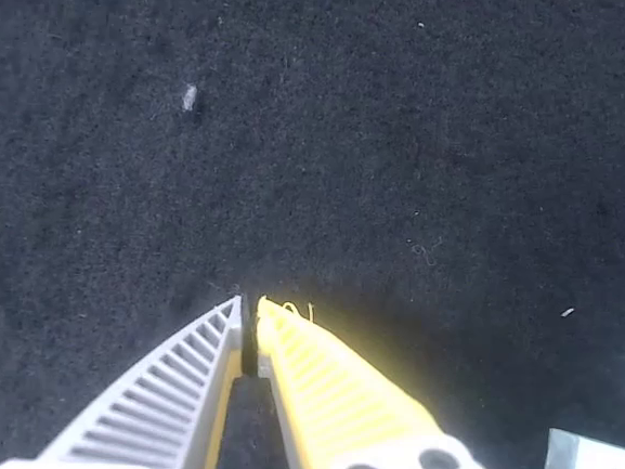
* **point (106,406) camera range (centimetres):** 9
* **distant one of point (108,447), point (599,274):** point (599,274)
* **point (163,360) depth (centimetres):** 11
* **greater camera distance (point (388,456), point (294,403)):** point (294,403)
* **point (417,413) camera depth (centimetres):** 9
